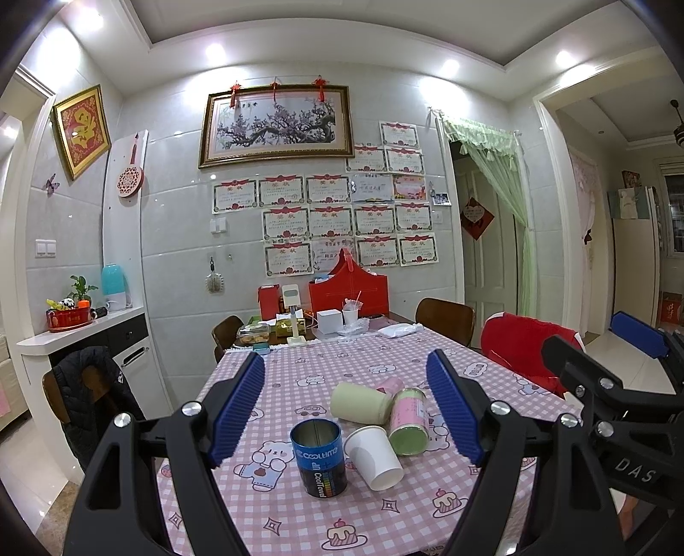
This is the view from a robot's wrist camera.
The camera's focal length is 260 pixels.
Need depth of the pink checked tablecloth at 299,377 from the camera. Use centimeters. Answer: I'd estimate 72.3 cm.
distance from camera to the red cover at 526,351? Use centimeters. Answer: Roughly 71.3 cm.
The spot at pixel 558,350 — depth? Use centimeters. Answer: The spot at pixel 558,350 sits about 10.0 cm away.
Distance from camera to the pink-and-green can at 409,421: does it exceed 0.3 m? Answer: Yes.
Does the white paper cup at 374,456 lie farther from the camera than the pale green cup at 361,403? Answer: No.
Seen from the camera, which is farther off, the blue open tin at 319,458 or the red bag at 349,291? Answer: The red bag.
